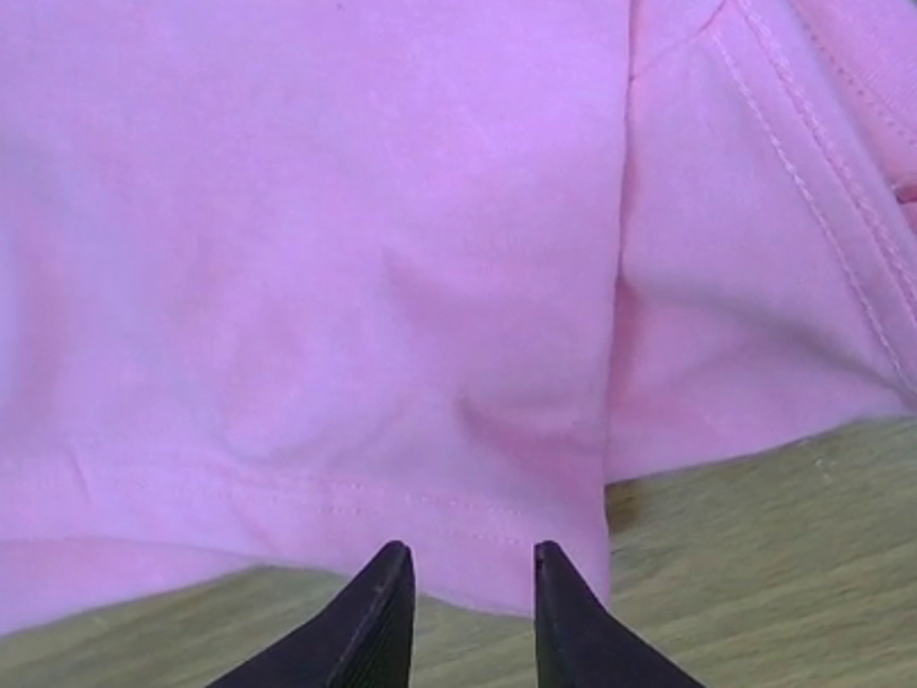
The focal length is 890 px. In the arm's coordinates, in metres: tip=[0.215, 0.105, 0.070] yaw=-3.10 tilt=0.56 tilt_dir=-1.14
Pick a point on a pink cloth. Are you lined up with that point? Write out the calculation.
Pink cloth: pixel (223, 232)
Spot straight below the gripper: (522, 473)
Error right in the image ≈ -0.071 m
Error up in the image ≈ 0.047 m
Image right, in the arm's axes = (cos(yaw), sin(yaw)) = (cos(-3.10), sin(-3.10)) = (-0.999, -0.042)
Image up, in the arm's axes = (-sin(yaw), cos(yaw)) = (0.042, -0.999)
Move = error right × image right + error up × image up = -0.071 × (-0.999, -0.042) + 0.047 × (0.042, -0.999) = (0.073, -0.044) m
New position = tip + move = (0.215, 0.105) + (0.073, -0.044) = (0.288, 0.061) m
Length of the move = √(0.073² + (-0.044)²) = 0.085 m
Lined up (within 0.02 m)? 0.085 ≥ 0.02, so no
